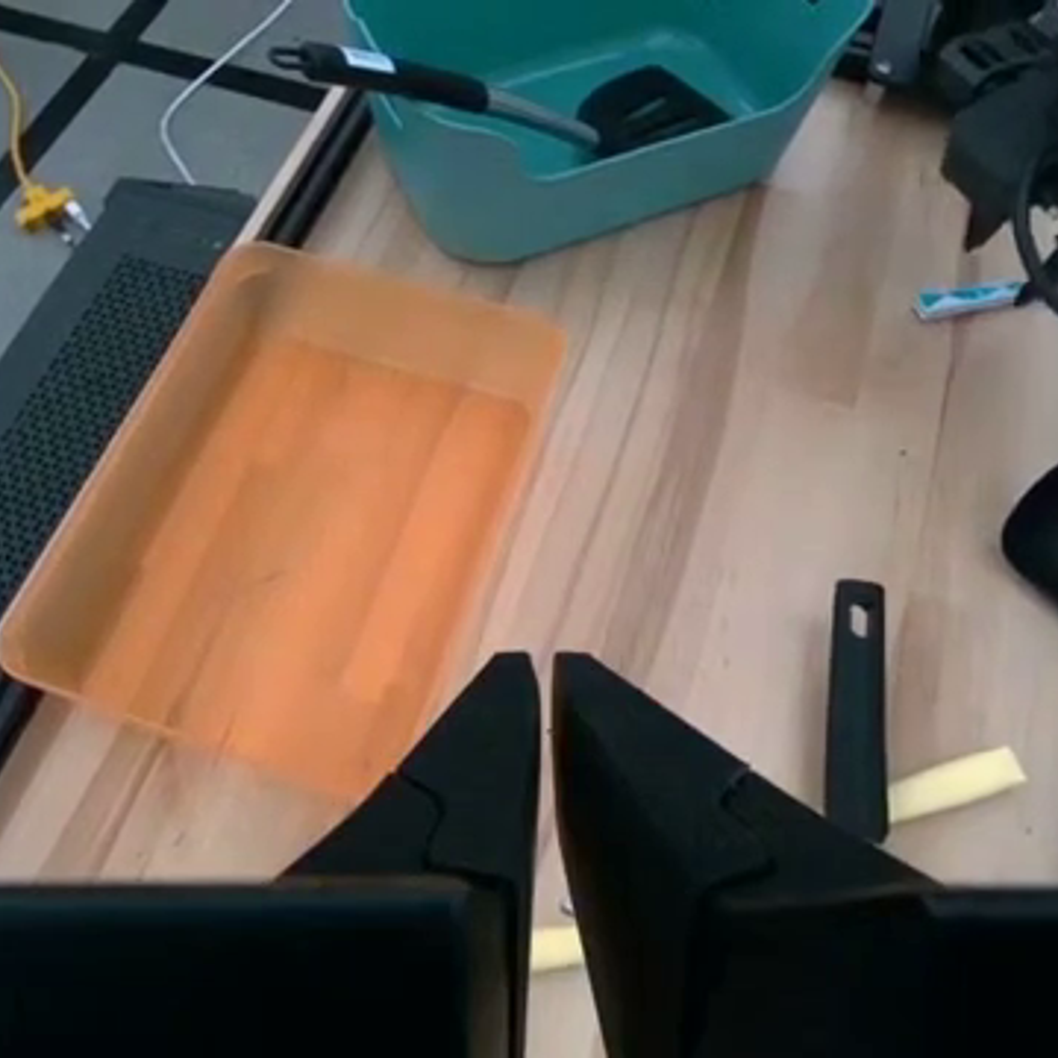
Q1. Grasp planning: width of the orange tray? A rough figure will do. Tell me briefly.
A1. Just about 197 mm.

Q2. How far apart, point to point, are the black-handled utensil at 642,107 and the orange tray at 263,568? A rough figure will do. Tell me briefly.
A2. Somewhere around 399 mm.

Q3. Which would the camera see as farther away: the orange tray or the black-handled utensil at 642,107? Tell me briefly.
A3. The more distant is the black-handled utensil.

